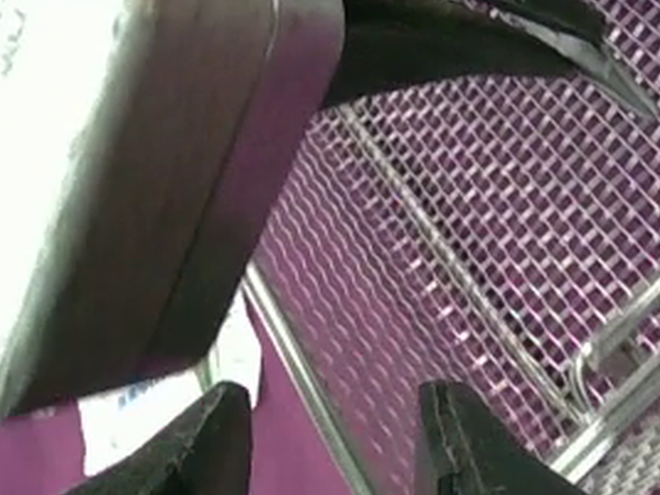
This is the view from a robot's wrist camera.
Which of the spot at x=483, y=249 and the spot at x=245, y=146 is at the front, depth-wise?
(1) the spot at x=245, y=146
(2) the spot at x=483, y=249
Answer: (1) the spot at x=245, y=146
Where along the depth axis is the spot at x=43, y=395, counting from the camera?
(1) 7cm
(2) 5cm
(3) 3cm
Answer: (1) 7cm
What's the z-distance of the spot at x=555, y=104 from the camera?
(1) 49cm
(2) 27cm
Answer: (2) 27cm
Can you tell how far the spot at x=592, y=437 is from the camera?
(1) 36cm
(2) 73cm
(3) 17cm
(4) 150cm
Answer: (3) 17cm
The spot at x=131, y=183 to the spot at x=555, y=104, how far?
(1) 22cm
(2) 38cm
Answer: (1) 22cm
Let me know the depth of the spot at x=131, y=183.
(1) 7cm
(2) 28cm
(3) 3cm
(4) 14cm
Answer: (1) 7cm
